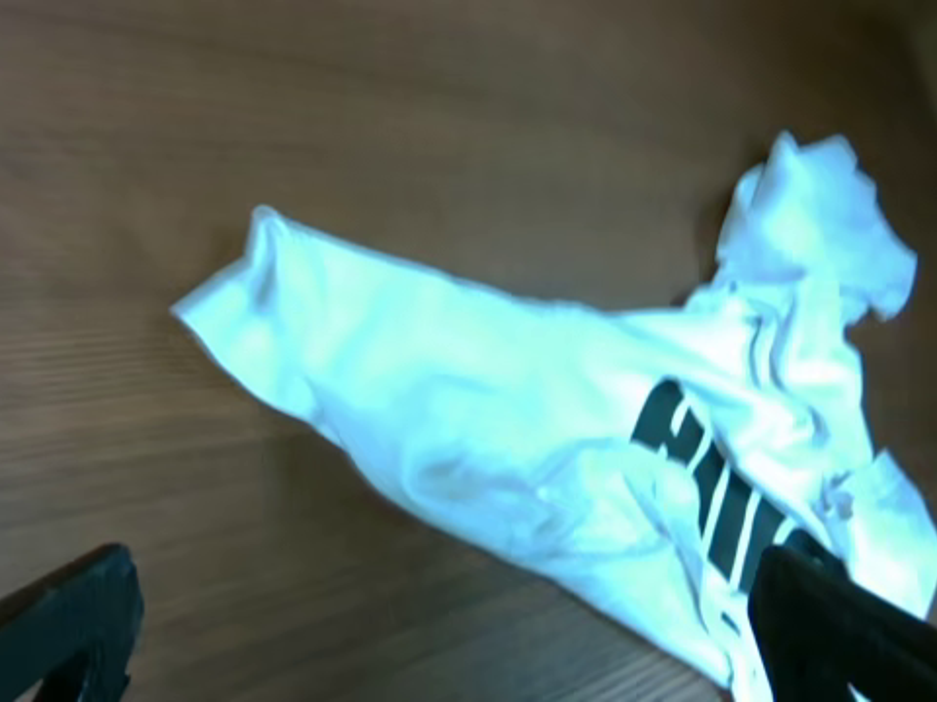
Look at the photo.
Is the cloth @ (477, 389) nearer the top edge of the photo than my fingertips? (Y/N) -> Y
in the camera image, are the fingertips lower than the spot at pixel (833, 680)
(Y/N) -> N
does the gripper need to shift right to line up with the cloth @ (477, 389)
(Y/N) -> Y
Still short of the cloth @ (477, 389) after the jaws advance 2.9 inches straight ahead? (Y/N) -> Y
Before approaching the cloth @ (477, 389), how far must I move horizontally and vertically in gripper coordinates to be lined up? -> right by 0.5 inches, down by 2.2 inches
